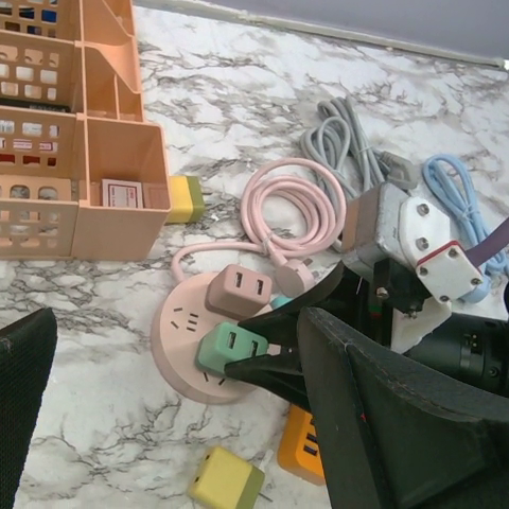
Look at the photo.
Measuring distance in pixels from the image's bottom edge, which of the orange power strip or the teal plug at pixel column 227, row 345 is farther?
the teal plug
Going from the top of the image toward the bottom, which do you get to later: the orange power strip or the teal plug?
the orange power strip
